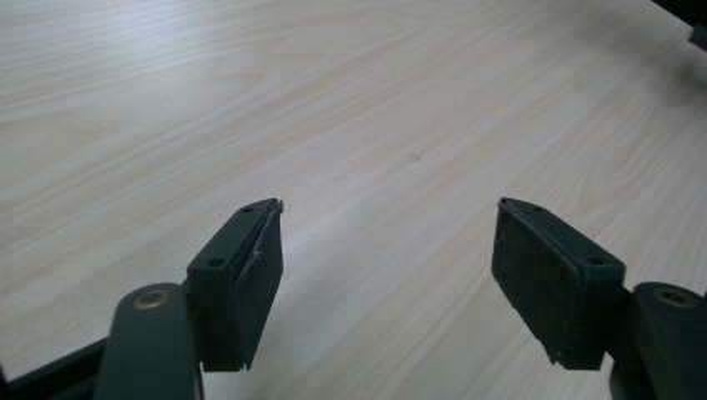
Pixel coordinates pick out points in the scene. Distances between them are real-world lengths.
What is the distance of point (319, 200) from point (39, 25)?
167 millimetres

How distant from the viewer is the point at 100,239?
13.6 cm

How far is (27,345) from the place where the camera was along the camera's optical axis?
0.114 m

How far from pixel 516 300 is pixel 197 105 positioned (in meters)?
0.163

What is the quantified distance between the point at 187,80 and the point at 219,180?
0.208 feet

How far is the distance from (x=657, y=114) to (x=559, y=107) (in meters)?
0.095

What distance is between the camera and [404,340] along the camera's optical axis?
14.2cm

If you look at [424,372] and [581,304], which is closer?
[581,304]

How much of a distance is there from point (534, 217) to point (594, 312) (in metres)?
0.026

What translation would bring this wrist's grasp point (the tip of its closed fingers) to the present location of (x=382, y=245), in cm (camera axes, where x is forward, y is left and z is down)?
(4.8, -0.3, 1.3)

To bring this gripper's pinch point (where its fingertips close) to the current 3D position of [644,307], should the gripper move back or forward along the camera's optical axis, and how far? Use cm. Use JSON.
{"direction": "back", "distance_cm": 5.2}

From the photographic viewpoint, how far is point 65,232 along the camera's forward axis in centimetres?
13.4

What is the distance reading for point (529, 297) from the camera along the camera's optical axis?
8.4cm

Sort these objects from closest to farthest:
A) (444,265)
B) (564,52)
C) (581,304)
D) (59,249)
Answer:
(581,304), (59,249), (444,265), (564,52)

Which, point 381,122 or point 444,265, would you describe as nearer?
point 444,265

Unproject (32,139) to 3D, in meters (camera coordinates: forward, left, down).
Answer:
(0.149, 0.134, -0.026)

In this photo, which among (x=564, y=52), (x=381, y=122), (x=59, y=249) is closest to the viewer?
(x=59, y=249)

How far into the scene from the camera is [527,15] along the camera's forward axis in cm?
30.6

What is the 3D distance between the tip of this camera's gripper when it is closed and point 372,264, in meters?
0.047

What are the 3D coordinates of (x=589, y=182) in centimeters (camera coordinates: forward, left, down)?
(21.5, -14.1, -1.1)

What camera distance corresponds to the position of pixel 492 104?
9.09 inches

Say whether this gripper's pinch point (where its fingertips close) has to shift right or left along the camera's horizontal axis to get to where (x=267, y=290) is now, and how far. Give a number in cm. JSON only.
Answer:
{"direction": "left", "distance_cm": 3.1}

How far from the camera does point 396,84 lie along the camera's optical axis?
0.718 feet

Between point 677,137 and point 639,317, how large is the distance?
11.26 inches

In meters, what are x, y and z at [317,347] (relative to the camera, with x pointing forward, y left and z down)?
(0.134, 0.013, 0.055)

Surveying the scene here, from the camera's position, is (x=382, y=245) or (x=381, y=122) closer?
(x=382, y=245)

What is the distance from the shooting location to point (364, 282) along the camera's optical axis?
0.151 meters
